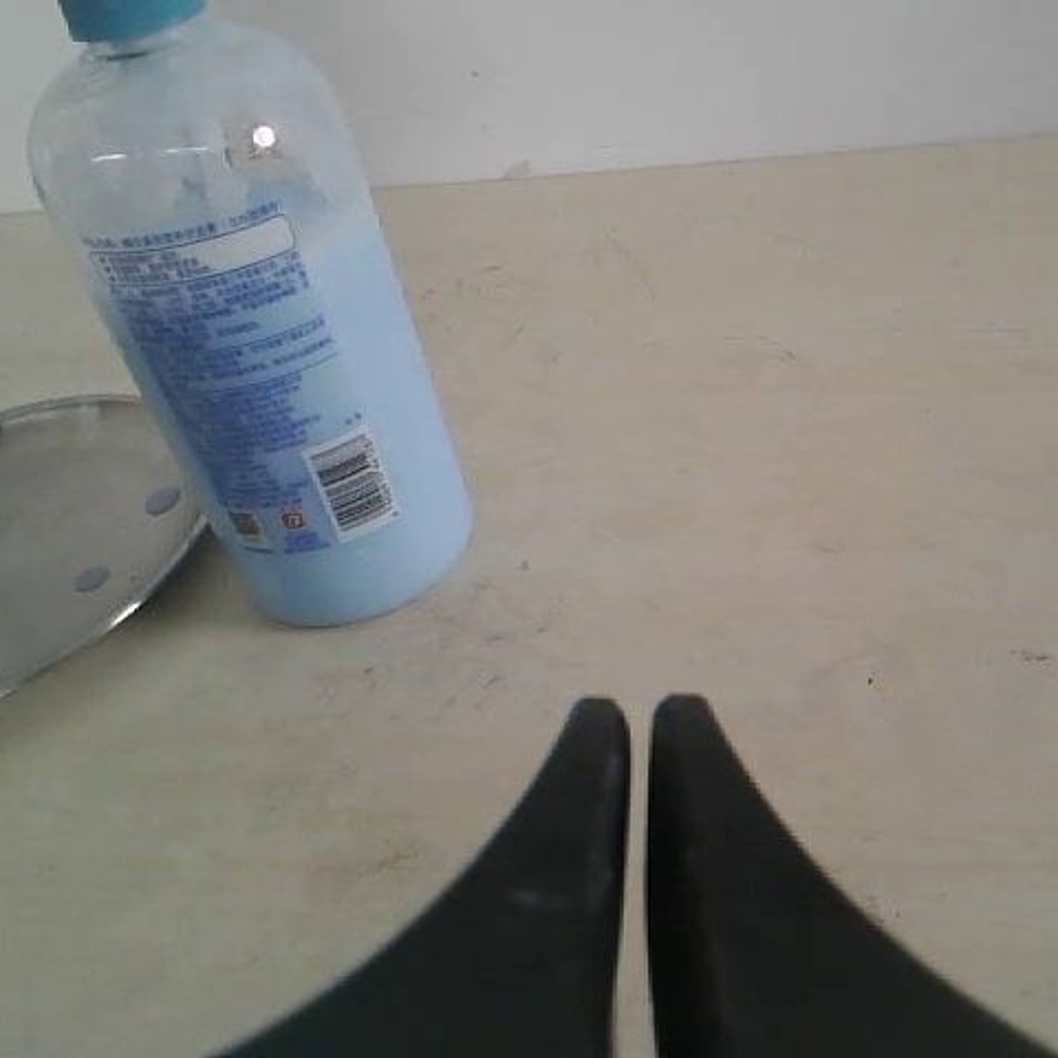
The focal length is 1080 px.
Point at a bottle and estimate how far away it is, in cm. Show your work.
Location: (283, 375)
Edge pixels: (122, 352), (381, 235)
Apparent size = √((381 − 122)² + (352 − 235)²) = 284 px
Physical size ≈ 8.4 cm
Depth = focal length × physical size / apparent size = 1080 × 8.4 / 284 = 31.9 cm
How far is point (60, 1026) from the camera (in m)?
0.280
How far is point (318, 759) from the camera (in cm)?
33.7
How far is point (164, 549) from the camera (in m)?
0.432
